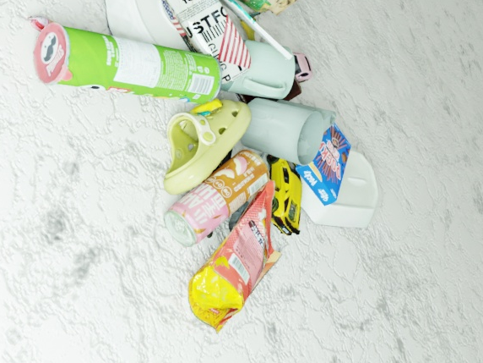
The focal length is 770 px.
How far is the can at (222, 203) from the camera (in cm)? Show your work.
Edge pixels: (172, 235), (265, 158)
True span across the line of sight ≈ 15.7 cm
Span in the image = √((265 - 172)² + (235 - 158)²) = 121 px
Distance from the camera = focal length × true span / span in the image = 770 × 15.7 / 121 = 99.9 cm
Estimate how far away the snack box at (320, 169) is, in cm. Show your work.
Edge pixels: (332, 123), (323, 205)
True span across the line of sight ≈ 13.4 cm
Span in the image = √((332 - 323)² + (205 - 123)²) = 82 px
Distance from the camera = focal length × true span / span in the image = 770 × 13.4 / 82 = 125.8 cm
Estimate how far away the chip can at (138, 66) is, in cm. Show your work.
Edge pixels: (33, 48), (220, 87)
True span across the line of sight ≈ 23.6 cm
Span in the image = √((220 - 33)² + (87 - 48)²) = 191 px
Distance from the camera = focal length × true span / span in the image = 770 × 23.6 / 191 = 95.1 cm
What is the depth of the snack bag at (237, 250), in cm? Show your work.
Edge pixels: (274, 191), (188, 301)
True span across the line of sight ≈ 18.6 cm
Span in the image = √((274 - 188)² + (301 - 191)²) = 140 px
Distance from the camera = focal length × true span / span in the image = 770 × 18.6 / 140 = 102.3 cm
